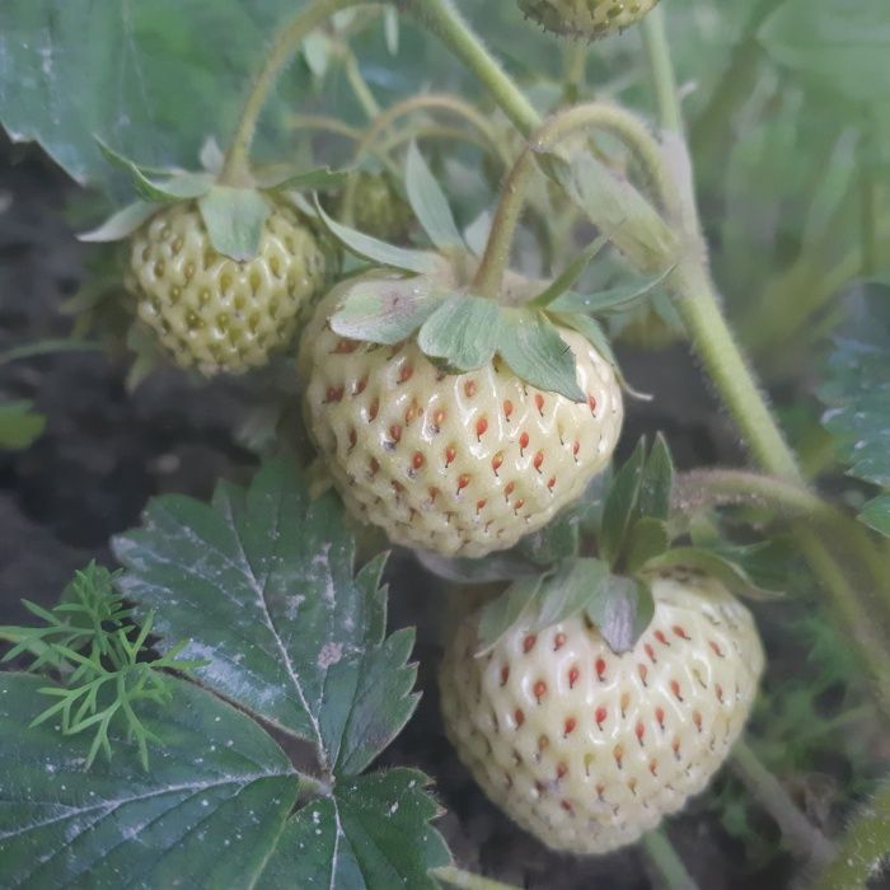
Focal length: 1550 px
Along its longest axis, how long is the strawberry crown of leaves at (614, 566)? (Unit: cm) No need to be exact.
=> 3 centimeters
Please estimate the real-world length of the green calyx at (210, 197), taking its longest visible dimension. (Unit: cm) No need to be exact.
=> 3 centimeters
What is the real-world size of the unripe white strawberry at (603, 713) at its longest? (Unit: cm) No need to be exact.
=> 3 centimeters
